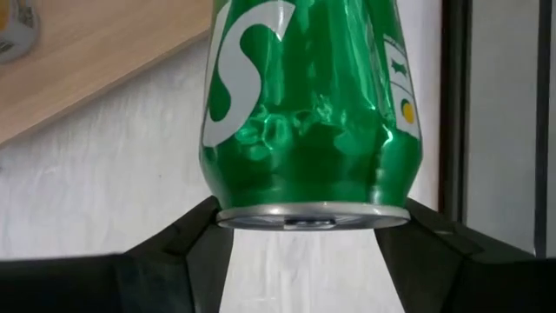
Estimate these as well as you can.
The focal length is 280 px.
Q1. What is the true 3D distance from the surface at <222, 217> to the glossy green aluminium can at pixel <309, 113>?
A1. 3.7 cm

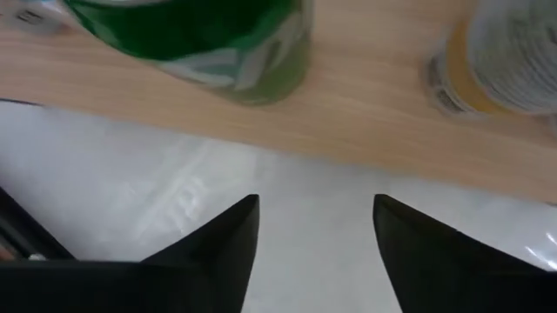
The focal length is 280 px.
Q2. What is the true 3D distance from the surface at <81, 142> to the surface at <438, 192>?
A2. 28.7 cm

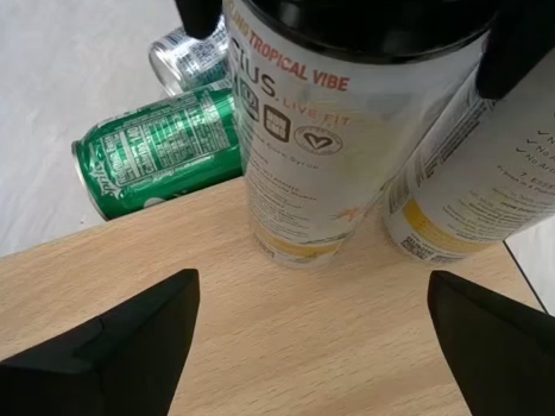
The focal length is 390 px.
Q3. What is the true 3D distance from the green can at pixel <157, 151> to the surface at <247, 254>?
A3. 7.5 cm

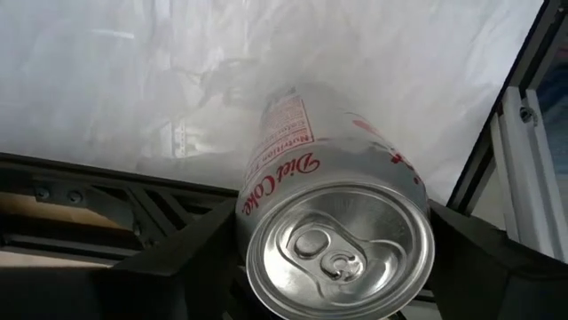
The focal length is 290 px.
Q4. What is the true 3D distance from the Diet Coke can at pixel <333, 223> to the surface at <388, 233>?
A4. 1.5 cm

